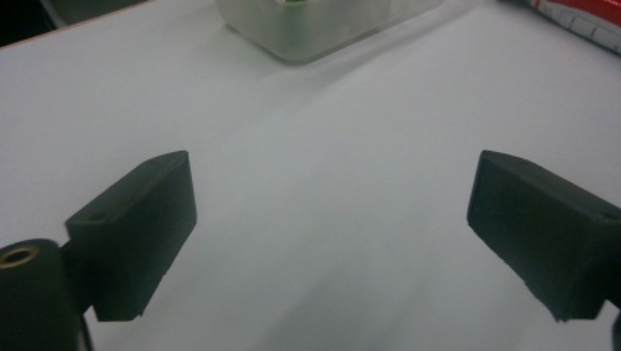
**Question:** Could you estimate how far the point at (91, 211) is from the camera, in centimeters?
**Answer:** 6 cm

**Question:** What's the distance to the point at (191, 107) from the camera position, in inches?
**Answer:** 9 in

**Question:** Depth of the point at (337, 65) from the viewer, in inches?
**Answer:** 10 in

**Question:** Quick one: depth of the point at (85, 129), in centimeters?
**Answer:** 22 cm

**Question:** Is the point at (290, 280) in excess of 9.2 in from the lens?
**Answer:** no

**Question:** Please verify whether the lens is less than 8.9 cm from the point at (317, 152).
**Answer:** no

